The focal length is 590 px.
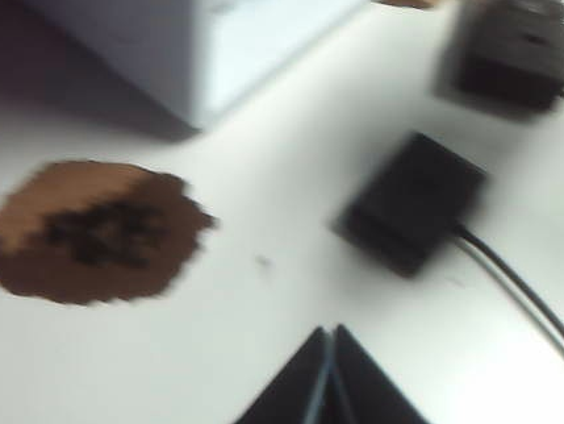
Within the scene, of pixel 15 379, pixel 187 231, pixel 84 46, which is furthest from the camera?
pixel 84 46

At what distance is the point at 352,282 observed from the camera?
0.957ft

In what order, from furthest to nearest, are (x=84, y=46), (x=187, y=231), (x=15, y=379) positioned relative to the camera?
1. (x=84, y=46)
2. (x=187, y=231)
3. (x=15, y=379)

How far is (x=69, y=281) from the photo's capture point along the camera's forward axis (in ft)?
0.942

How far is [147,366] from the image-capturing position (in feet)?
0.879

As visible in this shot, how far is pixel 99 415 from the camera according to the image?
0.257 metres

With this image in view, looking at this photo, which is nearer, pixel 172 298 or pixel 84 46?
pixel 172 298

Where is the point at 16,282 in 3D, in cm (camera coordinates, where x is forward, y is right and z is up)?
(28.6, -12.1, -3.2)

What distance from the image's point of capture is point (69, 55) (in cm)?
36.1

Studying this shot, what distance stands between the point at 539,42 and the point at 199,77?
0.209 metres

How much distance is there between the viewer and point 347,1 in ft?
1.225

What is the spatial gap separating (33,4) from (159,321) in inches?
7.93

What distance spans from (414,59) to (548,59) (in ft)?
0.264

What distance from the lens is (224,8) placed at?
354mm

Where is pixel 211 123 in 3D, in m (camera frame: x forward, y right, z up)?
(0.329, -0.039, 0.049)

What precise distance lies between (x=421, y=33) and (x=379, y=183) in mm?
143

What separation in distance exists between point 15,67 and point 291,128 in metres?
0.162

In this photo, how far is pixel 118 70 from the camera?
33.7cm

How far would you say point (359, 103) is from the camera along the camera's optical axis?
1.156ft

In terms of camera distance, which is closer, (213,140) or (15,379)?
(15,379)

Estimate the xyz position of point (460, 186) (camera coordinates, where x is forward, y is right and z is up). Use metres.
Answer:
(0.304, 0.093, 0.013)

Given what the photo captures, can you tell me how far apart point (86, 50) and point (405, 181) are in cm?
20.6

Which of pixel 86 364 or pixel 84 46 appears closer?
pixel 86 364
